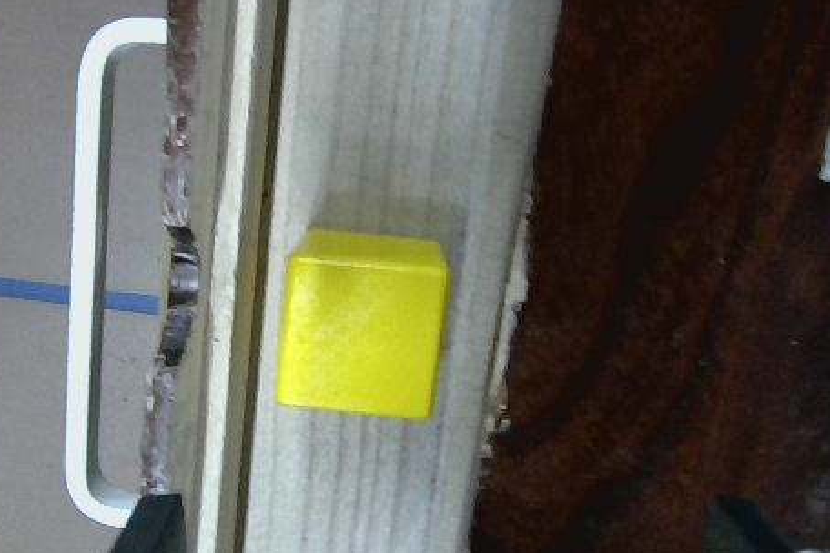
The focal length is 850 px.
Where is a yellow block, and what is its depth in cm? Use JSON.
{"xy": [364, 302], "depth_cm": 25.3}
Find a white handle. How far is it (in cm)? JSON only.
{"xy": [126, 35], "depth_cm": 25.4}
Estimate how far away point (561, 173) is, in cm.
21.1
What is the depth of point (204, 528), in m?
0.282
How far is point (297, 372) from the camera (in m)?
0.258
